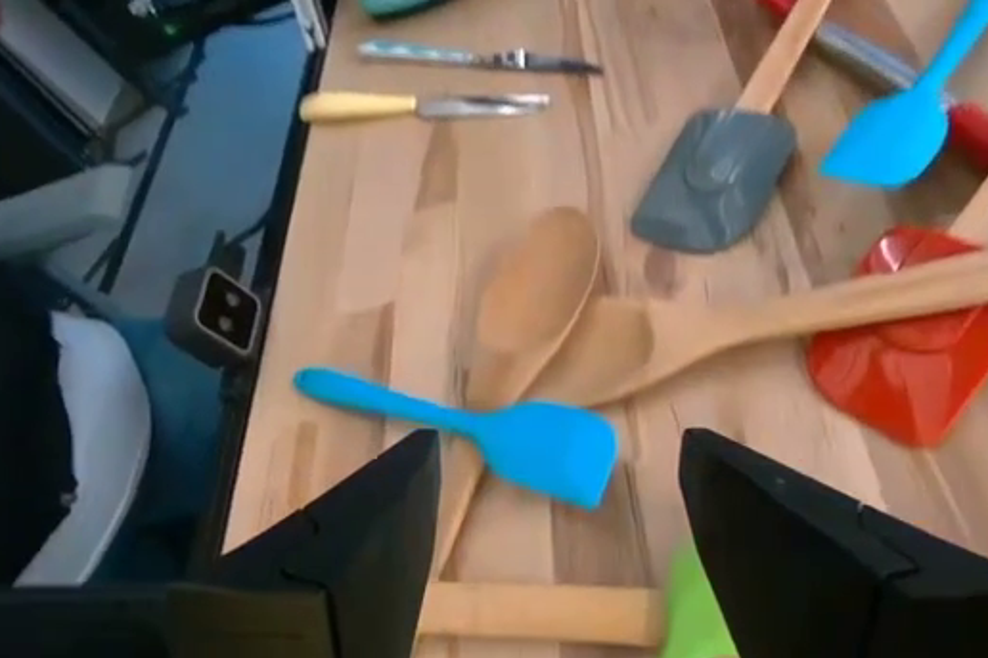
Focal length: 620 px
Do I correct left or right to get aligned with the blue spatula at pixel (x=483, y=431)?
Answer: left
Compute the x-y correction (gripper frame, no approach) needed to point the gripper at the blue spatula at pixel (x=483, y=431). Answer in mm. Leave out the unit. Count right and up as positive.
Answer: (-25, -82)
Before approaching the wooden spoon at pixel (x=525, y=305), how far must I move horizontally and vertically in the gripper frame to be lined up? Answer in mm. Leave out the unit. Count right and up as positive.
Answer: (-5, -38)
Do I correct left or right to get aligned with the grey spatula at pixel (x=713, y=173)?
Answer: right
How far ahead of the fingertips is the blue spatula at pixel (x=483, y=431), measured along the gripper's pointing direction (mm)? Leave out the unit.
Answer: 157
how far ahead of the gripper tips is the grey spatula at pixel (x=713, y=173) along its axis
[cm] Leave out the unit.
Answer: 23.7
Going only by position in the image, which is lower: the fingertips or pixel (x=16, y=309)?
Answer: the fingertips
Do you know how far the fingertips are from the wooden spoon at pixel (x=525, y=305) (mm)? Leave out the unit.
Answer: 216
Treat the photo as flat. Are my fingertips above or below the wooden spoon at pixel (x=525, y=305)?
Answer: below
